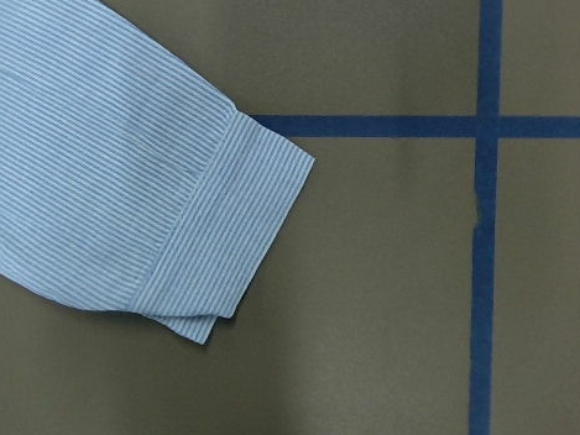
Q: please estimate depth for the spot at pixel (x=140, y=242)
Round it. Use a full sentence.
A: The spot at pixel (x=140, y=242) is at a depth of 11 inches.
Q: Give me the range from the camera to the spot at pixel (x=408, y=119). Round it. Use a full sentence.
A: In camera coordinates, the spot at pixel (x=408, y=119) has a depth of 10 inches.
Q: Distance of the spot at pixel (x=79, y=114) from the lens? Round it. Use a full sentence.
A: From where the picture was taken, the spot at pixel (x=79, y=114) is about 11 inches away.
